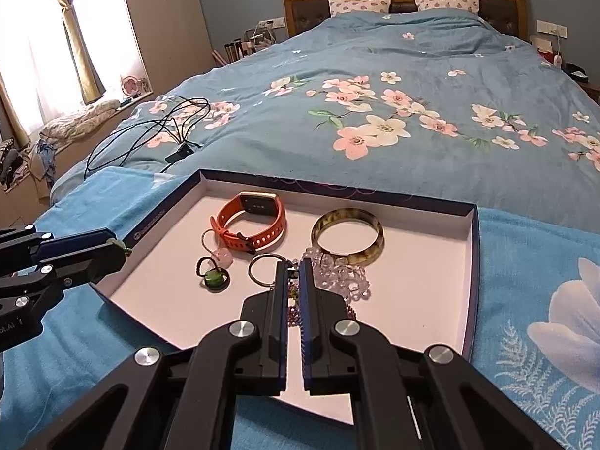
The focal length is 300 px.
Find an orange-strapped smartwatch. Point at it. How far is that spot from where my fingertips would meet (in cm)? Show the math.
Where the fingertips would meet: pixel (292, 279), depth ≈ 12.9 cm
Orange-strapped smartwatch: pixel (254, 203), depth ≈ 29.7 cm
Ahead = object depth − fingertip depth = 29.7 − 12.9 = 16.8 cm
Right of the fingertips ≈ -3.6 cm
Down from the fingertips ≈ -3.0 cm
Total distance = √(ahead² + right² + down²) = √(16.8² + (-3.6)² + (-3.0)²) = 17.4 cm
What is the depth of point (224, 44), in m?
2.639
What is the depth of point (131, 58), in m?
2.129
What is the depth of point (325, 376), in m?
0.067
